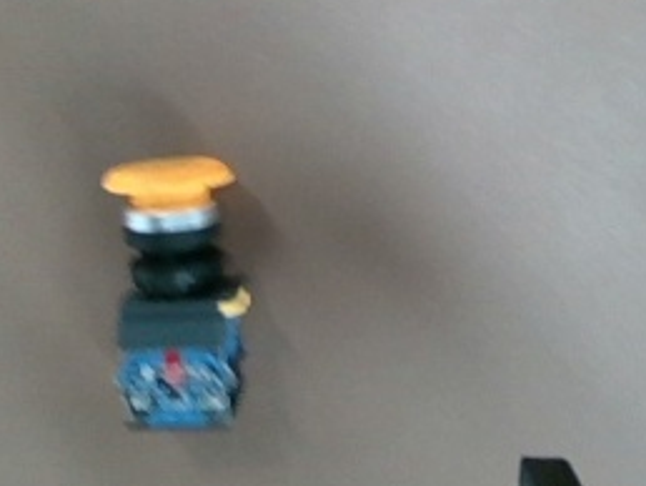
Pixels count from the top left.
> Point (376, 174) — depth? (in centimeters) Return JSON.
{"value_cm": 31.1}
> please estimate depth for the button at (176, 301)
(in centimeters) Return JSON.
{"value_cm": 29.4}
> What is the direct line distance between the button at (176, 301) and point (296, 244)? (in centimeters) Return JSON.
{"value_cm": 4.5}
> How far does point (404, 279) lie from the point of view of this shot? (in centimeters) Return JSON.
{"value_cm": 31.6}
